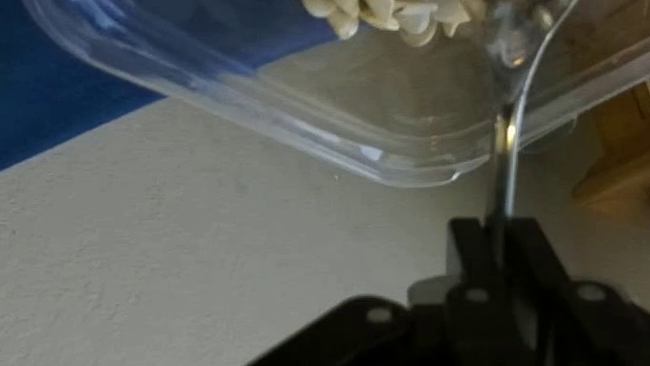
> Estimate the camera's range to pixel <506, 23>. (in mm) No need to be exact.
Pixel <506, 23> sits about 144 mm away.
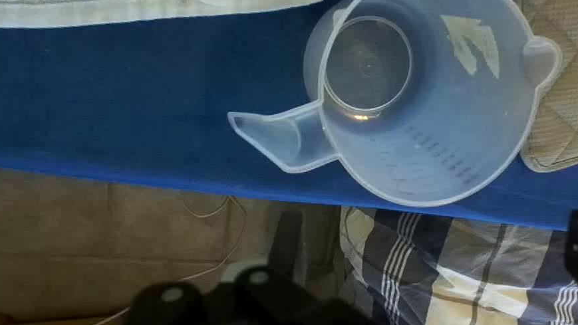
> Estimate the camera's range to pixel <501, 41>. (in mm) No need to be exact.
Pixel <501, 41> sits about 291 mm away.
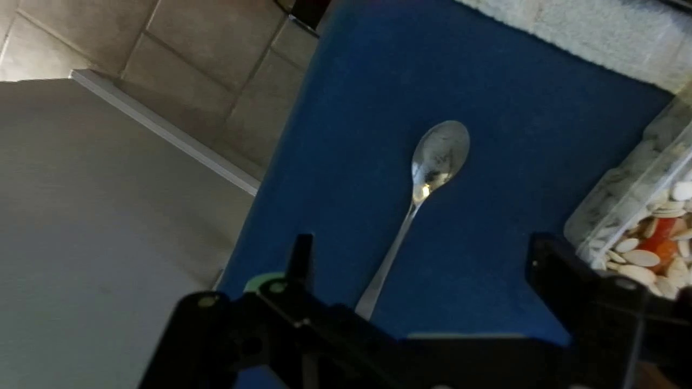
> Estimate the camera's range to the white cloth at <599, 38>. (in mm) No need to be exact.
The white cloth at <599, 38> sits about 249 mm away.
